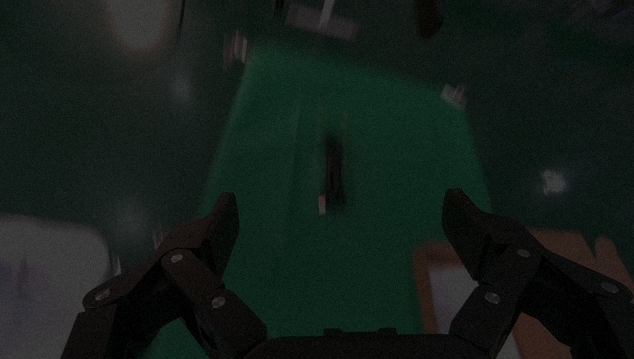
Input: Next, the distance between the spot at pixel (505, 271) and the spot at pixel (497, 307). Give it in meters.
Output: 0.016
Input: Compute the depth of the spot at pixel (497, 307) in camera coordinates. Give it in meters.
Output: 0.078
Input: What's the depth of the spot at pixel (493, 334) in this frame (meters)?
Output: 0.070
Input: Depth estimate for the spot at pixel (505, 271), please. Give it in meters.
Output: 0.090
